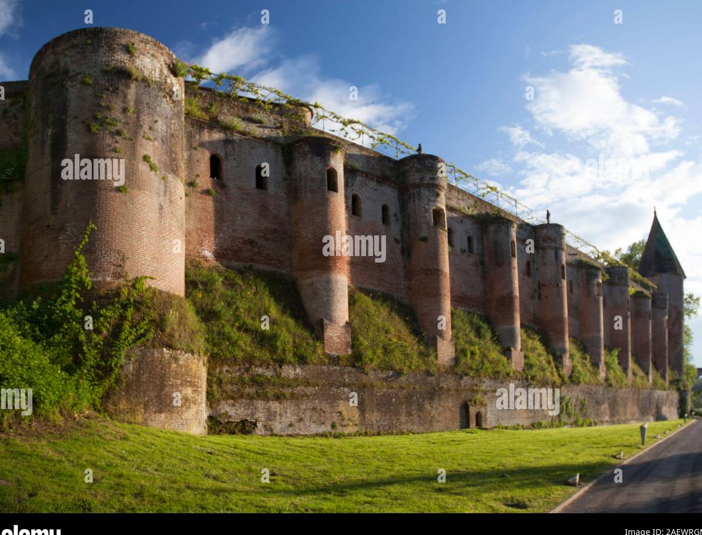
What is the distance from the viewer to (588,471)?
18.0 metres

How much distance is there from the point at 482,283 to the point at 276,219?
14.0 m

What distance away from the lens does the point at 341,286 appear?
983 inches

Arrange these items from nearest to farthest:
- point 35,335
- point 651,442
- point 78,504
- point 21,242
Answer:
point 78,504 → point 35,335 → point 21,242 → point 651,442

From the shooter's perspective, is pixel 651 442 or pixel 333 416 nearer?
pixel 333 416

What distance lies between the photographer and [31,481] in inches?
472

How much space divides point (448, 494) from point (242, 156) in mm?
14457

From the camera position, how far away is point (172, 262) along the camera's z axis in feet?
65.2

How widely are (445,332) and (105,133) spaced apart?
625 inches

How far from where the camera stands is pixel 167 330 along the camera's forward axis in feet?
59.9

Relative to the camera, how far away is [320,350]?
77.0ft

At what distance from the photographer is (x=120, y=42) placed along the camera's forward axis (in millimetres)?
19698

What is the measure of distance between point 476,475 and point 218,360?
8010 mm

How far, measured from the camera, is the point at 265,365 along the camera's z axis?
2156 cm

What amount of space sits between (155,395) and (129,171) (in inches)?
233

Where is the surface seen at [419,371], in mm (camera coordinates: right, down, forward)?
(2570, 3867, 27015)

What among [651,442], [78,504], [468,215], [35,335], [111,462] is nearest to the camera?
[78,504]

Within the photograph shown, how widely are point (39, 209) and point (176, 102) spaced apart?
503 centimetres

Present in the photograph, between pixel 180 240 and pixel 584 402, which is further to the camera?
pixel 584 402

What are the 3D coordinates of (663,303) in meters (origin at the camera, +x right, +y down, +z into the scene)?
(26.06, 3.00, 60.33)

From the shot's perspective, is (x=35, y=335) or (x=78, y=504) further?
(x=35, y=335)

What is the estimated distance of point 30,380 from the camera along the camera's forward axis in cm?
1489

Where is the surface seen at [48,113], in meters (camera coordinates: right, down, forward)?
(-8.05, -4.09, 19.37)
